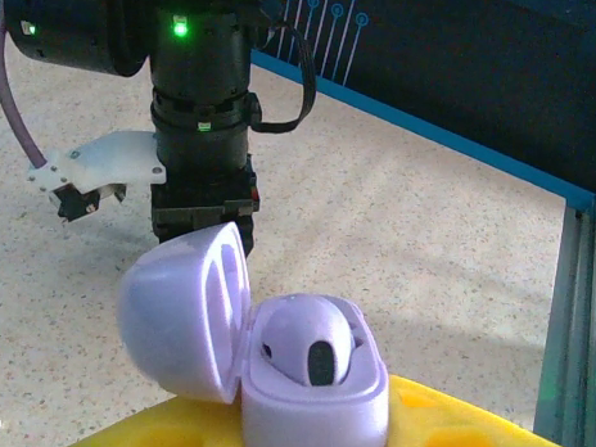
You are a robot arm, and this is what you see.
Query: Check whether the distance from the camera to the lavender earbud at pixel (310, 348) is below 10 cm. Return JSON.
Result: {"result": true}
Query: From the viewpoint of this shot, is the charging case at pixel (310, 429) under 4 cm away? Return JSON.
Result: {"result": false}
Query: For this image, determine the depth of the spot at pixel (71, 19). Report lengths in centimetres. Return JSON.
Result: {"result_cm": 25.8}
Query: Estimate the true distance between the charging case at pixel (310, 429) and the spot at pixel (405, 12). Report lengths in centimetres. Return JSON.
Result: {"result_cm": 65.2}
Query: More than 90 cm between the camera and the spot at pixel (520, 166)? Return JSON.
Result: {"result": false}
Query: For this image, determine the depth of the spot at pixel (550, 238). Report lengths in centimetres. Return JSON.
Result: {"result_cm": 52.2}
